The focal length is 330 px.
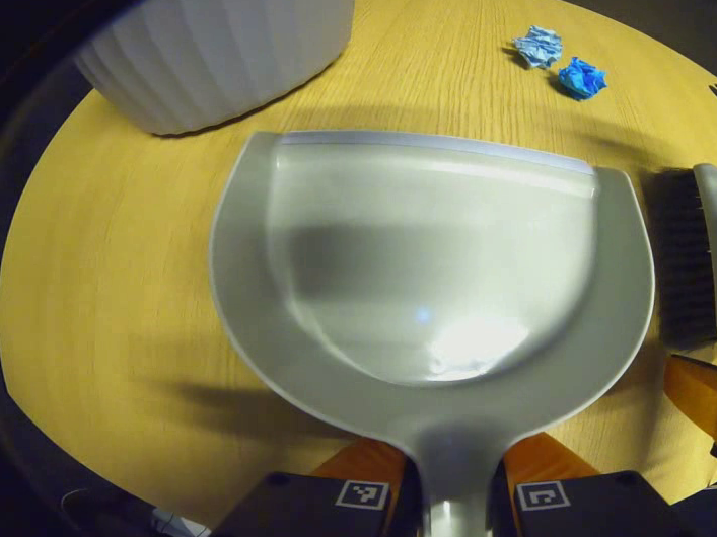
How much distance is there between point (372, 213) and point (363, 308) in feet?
0.175

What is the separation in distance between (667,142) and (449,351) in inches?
11.49

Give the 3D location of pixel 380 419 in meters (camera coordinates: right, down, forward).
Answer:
(0.005, 0.064, 0.110)

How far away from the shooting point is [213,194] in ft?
0.591

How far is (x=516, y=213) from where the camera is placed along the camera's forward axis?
0.149 m

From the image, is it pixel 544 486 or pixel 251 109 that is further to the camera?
pixel 251 109

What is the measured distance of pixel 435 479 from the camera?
0.088 metres

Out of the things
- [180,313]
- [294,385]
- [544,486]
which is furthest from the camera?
[180,313]

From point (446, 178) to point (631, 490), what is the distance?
0.167 meters

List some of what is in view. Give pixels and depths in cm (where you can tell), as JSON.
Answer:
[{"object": "desk", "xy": [97, 262]}, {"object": "grey dustpan", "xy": [432, 252], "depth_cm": 15.4}, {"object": "ribbed grey garbage bin", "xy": [228, 19]}]

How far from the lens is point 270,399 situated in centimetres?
15.3

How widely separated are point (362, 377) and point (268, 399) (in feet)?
0.183

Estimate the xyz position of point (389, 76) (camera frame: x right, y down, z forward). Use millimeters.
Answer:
(10, -156, 195)

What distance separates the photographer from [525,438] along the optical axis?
0.090 meters

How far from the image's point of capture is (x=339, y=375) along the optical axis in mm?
136

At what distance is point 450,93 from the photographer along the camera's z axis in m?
0.189

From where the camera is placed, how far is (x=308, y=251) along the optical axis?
162 mm

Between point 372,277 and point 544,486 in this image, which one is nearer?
point 544,486
